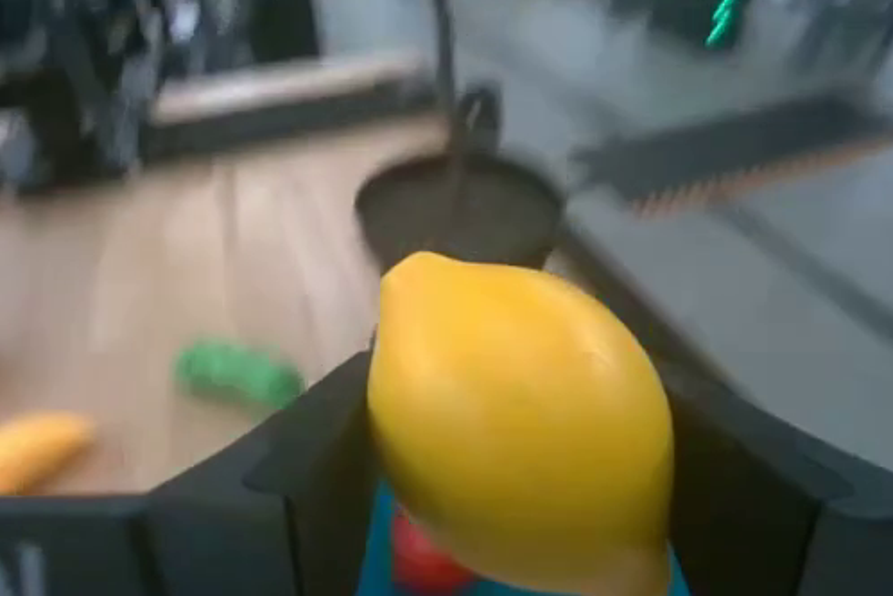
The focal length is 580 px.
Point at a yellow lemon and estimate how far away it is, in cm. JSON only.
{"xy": [520, 426], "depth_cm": 7.8}
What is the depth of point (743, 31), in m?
3.285
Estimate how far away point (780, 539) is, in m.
0.065
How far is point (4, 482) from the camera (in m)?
0.293
